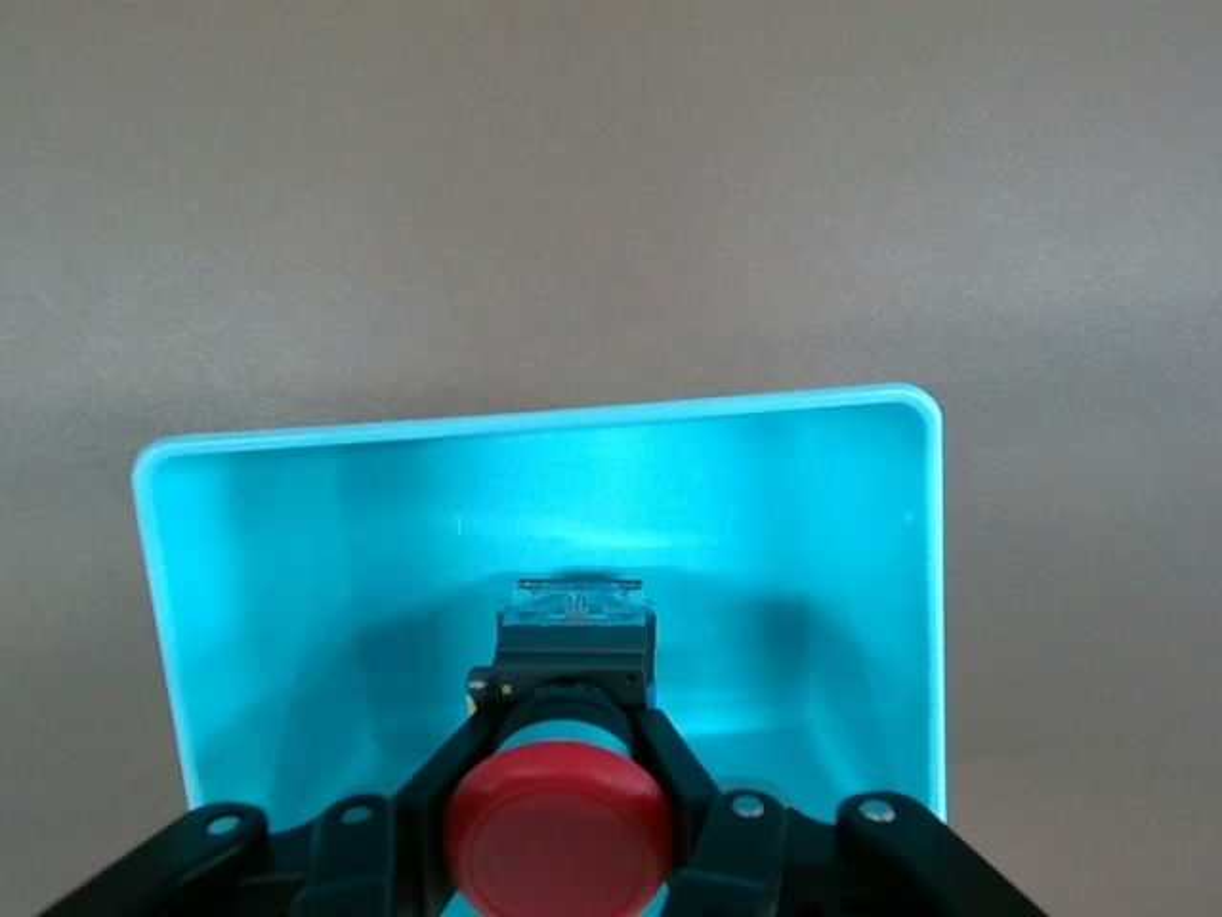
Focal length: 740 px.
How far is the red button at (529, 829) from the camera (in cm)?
11.8
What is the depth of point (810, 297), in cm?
19.6
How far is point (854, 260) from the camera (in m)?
0.195
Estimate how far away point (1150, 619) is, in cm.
20.9
